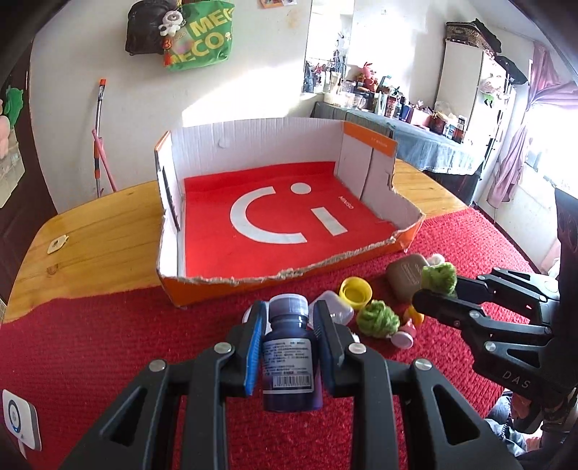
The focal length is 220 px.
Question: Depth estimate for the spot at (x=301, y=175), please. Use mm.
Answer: 366

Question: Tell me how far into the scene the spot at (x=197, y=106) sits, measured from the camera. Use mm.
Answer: 953

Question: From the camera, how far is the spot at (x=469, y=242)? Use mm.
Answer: 291

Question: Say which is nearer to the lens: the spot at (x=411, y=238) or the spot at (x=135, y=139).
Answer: spot at (x=411, y=238)

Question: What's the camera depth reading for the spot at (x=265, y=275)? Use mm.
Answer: 210

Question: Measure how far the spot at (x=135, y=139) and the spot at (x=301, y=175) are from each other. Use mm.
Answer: 1154

